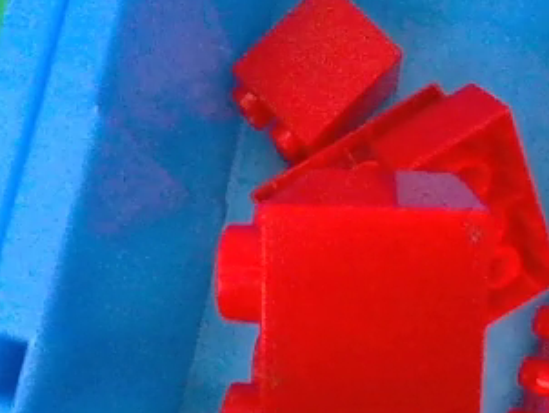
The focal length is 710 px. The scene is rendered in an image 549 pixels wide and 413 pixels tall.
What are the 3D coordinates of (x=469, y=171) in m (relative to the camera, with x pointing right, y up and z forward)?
(0.050, 0.009, 0.177)

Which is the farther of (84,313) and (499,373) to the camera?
(499,373)

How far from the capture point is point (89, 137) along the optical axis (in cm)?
12.4

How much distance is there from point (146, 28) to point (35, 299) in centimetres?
5.4

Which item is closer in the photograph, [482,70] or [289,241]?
[289,241]

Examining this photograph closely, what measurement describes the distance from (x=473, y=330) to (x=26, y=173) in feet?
0.296

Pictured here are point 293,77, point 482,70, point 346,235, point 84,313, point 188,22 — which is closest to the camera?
point 346,235

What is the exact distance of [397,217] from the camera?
0.057 meters

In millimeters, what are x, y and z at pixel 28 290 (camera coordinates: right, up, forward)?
(-41, -14, 122)

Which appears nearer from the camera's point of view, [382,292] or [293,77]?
[382,292]

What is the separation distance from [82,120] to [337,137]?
0.321 ft

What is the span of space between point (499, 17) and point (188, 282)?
0.430 feet

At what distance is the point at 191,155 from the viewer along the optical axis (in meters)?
0.182

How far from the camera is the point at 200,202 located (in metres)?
0.198

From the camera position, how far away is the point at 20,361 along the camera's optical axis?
12.2 cm

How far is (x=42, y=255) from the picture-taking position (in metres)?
0.122

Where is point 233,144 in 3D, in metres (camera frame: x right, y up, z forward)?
(-0.012, 0.019, 0.221)

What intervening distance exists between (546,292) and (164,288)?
116mm

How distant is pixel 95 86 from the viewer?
125 millimetres

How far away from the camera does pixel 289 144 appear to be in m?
0.202

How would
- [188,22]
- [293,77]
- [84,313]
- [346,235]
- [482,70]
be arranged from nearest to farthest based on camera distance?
[346,235], [84,313], [188,22], [293,77], [482,70]

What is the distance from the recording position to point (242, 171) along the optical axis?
0.227m
